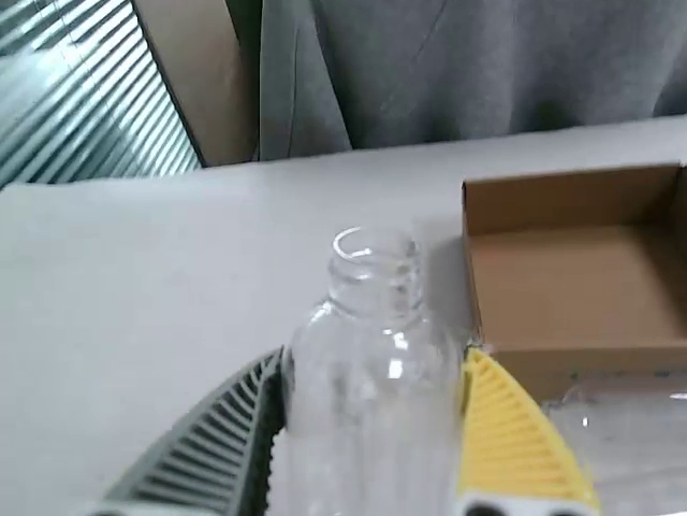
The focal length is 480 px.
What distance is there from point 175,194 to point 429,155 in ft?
0.987

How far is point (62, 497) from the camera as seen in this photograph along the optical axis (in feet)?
1.084

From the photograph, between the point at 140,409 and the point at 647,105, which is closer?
the point at 140,409

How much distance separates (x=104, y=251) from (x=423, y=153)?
36.5 cm

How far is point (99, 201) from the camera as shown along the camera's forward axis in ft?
1.969

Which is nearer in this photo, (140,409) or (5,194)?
(140,409)

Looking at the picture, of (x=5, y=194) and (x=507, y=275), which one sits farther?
(x=5, y=194)

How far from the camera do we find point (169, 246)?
0.508 m

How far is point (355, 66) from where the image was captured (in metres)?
0.567

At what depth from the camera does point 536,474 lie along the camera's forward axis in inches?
3.26

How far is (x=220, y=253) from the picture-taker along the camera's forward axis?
484mm

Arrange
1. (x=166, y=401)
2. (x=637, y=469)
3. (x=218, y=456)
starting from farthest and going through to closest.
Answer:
1. (x=166, y=401)
2. (x=637, y=469)
3. (x=218, y=456)

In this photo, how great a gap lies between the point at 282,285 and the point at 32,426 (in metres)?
0.225

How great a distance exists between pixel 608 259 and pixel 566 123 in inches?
10.18

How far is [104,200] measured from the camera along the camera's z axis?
0.599 meters

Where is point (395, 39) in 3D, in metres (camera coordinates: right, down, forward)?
(0.055, -0.243, 0.536)

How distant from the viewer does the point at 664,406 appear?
0.290 meters

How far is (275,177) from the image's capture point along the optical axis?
562mm

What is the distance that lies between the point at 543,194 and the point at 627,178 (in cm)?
6.2

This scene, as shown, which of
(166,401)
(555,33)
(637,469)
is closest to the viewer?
(637,469)

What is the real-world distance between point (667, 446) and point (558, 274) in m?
0.147

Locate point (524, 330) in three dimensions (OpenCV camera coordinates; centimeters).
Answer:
(13.1, 5.2, 35.6)

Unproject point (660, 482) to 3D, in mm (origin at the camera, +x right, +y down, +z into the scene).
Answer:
(173, 122, 264)
